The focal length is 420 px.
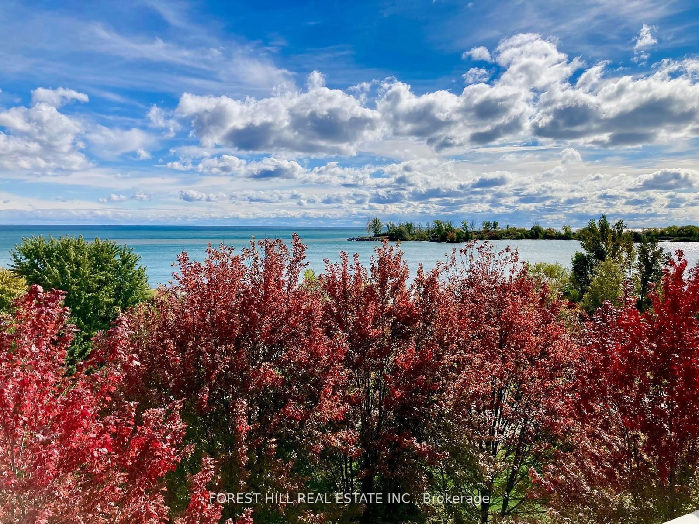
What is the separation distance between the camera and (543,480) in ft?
23.0

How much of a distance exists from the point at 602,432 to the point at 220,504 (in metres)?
6.50

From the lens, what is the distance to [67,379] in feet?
16.7

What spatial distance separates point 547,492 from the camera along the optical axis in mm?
7172

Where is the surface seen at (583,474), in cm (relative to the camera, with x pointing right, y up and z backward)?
(397, -362, -719)

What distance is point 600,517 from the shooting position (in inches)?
260

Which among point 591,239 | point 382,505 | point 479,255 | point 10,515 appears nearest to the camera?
point 10,515

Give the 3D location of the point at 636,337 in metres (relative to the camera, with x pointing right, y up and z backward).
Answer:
(4.80, -1.27, -7.07)

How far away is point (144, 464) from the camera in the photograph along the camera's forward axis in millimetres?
4613

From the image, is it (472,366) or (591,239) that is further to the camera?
(591,239)

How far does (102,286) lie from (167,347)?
52.4 feet

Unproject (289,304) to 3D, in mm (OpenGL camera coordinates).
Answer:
(-1286, -903, -9047)

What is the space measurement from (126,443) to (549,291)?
22.9 meters

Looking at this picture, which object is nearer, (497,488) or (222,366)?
(222,366)

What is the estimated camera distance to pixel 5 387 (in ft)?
12.2

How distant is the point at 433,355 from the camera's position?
8.69 metres

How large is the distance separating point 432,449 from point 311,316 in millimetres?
3607

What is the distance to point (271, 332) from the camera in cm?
863

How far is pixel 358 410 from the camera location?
29.3ft

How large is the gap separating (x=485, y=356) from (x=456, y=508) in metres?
3.14

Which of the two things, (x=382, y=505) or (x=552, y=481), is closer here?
(x=552, y=481)

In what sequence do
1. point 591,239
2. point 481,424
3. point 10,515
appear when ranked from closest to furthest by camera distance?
point 10,515 → point 481,424 → point 591,239

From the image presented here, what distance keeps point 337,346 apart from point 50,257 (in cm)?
1882
